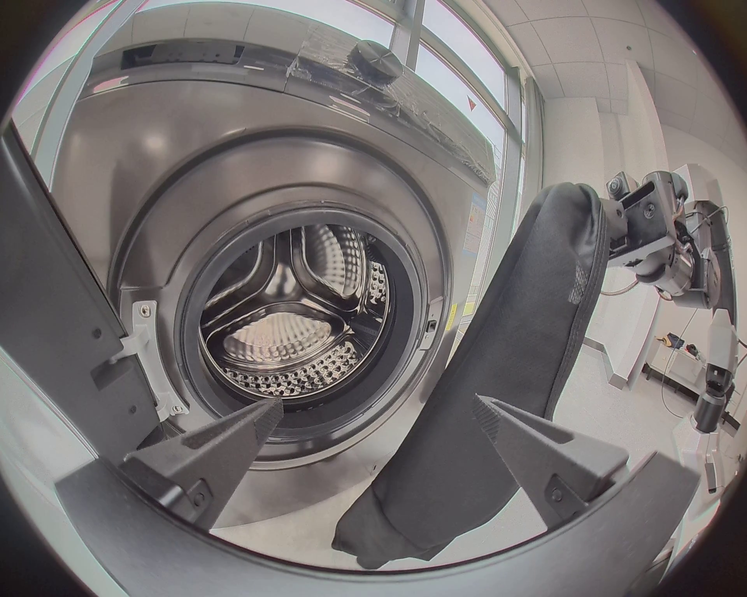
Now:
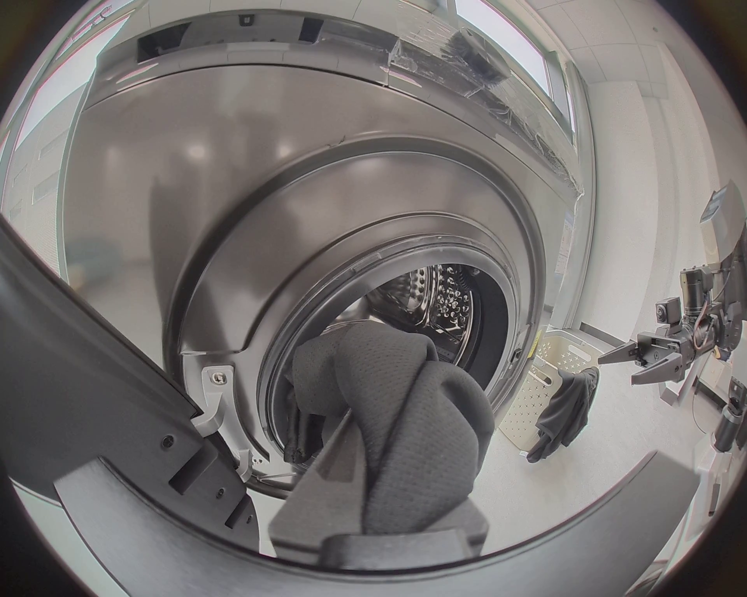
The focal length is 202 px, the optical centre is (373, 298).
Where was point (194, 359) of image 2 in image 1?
[129, 294]
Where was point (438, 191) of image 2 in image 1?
[326, 168]
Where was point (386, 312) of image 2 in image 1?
[320, 297]
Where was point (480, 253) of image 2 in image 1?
[366, 218]
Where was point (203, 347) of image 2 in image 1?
[136, 283]
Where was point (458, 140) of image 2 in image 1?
[343, 128]
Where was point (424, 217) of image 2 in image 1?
[312, 187]
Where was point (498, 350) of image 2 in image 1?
[410, 318]
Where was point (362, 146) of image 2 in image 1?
[262, 134]
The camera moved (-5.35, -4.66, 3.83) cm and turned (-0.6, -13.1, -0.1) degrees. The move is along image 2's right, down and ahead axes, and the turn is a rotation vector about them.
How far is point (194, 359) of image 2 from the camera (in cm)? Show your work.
Match in image 1: (129, 294)
Lens distortion: too large to triangulate
Depth by eye ≈ 10.4 cm
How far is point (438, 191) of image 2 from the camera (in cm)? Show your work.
Match in image 1: (326, 168)
Lens distortion: too large to triangulate
Depth by eye ≈ 13.6 cm
